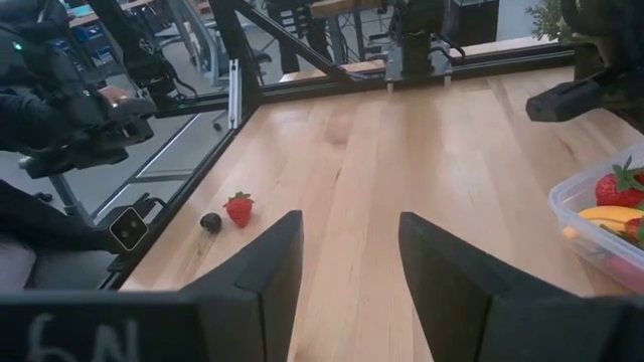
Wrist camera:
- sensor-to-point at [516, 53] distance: 61.7 cm
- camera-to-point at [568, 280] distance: 26.8 cm
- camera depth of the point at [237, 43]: 68.8 cm
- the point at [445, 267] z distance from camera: 7.5 cm
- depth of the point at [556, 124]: 44.4 cm
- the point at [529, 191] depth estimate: 35.7 cm
